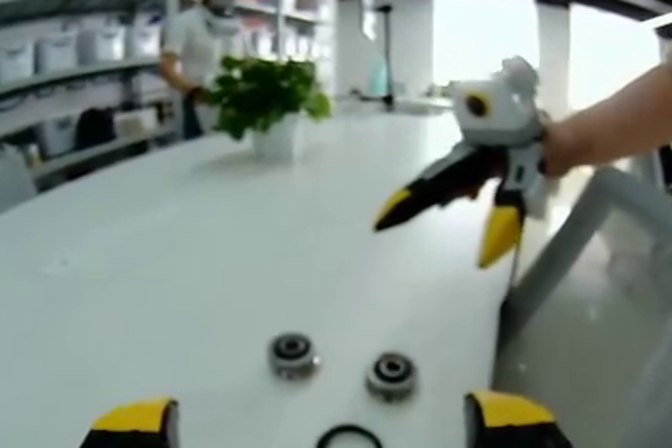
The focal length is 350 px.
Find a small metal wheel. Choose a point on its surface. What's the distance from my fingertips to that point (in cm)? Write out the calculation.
Where the fingertips would meet: at (324, 402), depth ≈ 11.6 cm
Small metal wheel: at (291, 352), depth ≈ 27.4 cm
Forward = object depth − fingertip depth = 27.4 − 11.6 = 15.8 cm
Right of the fingertips ≈ -2.2 cm
Down from the fingertips ≈ 3.3 cm
Straight-line distance = √(forward² + right² + down²) = √(15.8² + (-2.2)² + 3.3²) = 16.3 cm
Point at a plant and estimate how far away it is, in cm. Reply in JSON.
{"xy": [255, 92], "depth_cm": 81.3}
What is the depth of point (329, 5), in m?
4.00
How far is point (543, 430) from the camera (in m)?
0.07
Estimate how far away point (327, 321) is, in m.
0.34
